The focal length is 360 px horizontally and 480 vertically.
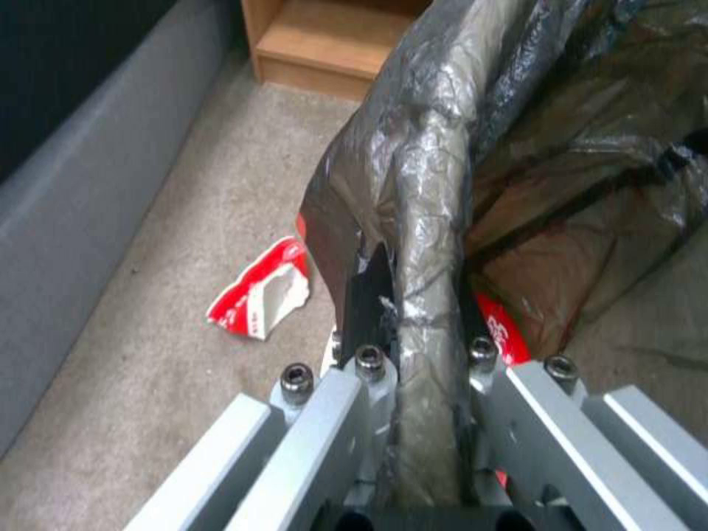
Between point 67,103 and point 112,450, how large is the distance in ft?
1.160

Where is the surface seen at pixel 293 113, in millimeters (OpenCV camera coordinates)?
(-130, -259, 790)

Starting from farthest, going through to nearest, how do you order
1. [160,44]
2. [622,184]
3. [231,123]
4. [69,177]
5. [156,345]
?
[231,123] > [160,44] > [156,345] > [69,177] > [622,184]

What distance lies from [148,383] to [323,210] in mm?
465

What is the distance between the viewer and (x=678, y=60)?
16.2cm

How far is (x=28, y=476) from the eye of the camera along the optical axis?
1.519 feet

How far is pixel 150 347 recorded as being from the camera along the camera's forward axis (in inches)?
21.42

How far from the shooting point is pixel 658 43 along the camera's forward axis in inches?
6.25

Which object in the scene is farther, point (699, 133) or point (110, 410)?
point (110, 410)

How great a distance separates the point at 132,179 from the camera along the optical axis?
23.71 inches

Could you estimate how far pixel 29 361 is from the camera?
475mm

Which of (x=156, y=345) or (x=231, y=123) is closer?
(x=156, y=345)

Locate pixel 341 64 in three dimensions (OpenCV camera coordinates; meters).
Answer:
(-0.023, -0.329, 0.760)

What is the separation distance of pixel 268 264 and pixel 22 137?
320mm

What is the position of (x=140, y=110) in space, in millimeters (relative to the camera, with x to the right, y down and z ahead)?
(-353, -200, 592)

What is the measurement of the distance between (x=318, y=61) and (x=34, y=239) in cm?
55.1

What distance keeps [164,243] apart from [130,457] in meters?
0.276

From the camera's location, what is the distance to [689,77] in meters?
0.165

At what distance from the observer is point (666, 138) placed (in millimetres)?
189

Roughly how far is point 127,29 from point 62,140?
17.3 cm

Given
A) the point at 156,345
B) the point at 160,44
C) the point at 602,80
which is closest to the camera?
the point at 602,80

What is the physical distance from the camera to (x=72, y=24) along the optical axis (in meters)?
0.459

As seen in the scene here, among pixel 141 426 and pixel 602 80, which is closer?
pixel 602 80
